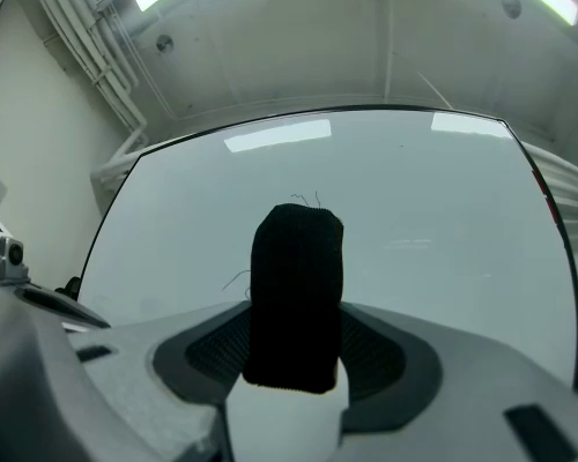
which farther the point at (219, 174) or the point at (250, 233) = point at (219, 174)
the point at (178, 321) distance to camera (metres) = 0.221
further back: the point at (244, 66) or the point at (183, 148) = point at (244, 66)
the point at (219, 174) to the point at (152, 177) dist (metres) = 0.291
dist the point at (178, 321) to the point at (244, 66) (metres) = 2.165
